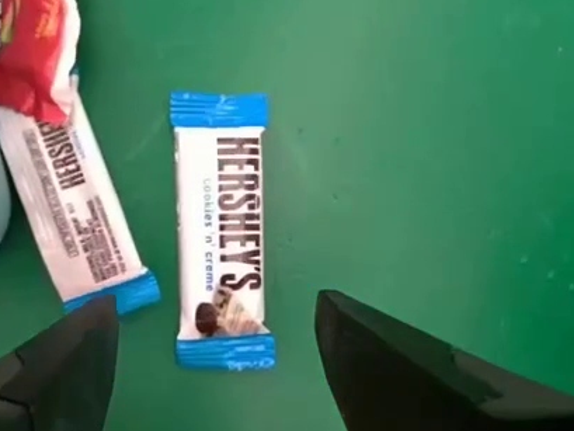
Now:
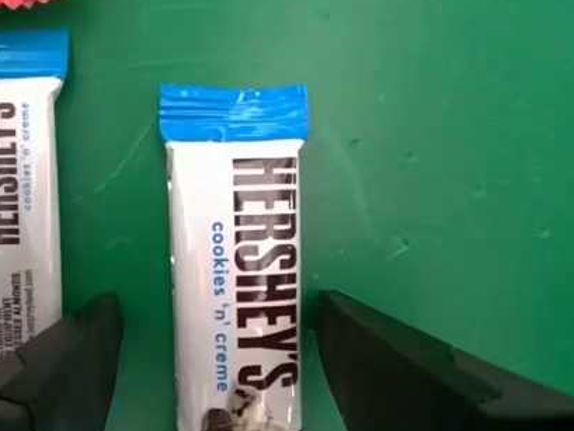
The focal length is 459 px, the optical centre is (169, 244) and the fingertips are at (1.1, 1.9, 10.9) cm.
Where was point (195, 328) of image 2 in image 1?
[192, 248]
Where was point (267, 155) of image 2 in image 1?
[239, 135]
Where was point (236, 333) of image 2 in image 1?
[219, 251]
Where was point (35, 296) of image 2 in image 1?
[107, 214]
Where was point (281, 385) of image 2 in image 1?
[249, 288]
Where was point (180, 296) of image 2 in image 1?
[182, 228]
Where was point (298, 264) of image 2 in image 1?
[261, 208]
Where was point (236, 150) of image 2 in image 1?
[219, 133]
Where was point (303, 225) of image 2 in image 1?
[265, 184]
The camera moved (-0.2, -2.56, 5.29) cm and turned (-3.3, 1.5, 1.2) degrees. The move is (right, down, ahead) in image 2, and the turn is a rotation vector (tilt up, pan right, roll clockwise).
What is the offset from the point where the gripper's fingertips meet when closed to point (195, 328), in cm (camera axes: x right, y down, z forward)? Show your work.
Match in image 1: (192, 248)
Lens distortion: small
Without the rotation = (192, 248) rotated by (3.3, -1.5, -1.2) degrees = (180, 221)
Disparity in y = 221 - 328 = -107 px
Pixels from centre = 221 - 244 = -23 px
Depth = (focal length * move down - pixels from centre * move ahead) / disparity = (459 * (-2.56) - (-23) * 5.29) / (-107) = (-1175.04 - (-121.67)) / (-107) = -1053.37 / (-107) = 9.8 cm
Right of the camera = (x - centre x) * depth / focal length = (195 - 169) * 9.8 / 459 = 0.6 cm
Down from the camera = (y - centre y) * depth / focal length = (328 - 244) * 9.8 / 459 = 1.8 cm
From the fingertips = (right, down, depth) - fingertips = (0.6, 1.8, 9.8) - (1.1, 1.9, 10.9) = (-0.5, -0.1, -1.1) cm
Between the fingers? yes
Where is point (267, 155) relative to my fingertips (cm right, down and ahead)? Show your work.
Match in image 1: (239, 135)
Lens distortion: small
Without the rotation = (239, 135) rotated by (3.3, -1.5, -1.2) degrees = (225, 106)
Disparity in y = 106 - 155 = -49 px
Pixels from centre = 106 - 244 = -138 px
Depth = (focal length * move down - pixels from centre * move ahead) / disparity = (459 * (-2.56) - (-138) * 5.29) / (-49) = (-1175.04 - (-730.02)) / (-49) = -445.02 / (-49) = 9.1 cm
Right of the camera = (x - centre x) * depth / focal length = (267 - 169) * 9.1 / 459 = 1.9 cm
Down from the camera = (y - centre y) * depth / focal length = (155 - 244) * 9.1 / 459 = -1.8 cm
From the fingertips = (right, down, depth) - fingertips = (1.9, -1.8, 9.1) - (1.1, 1.9, 10.9) = (0.8, -3.7, -1.8) cm
Between the fingers? no
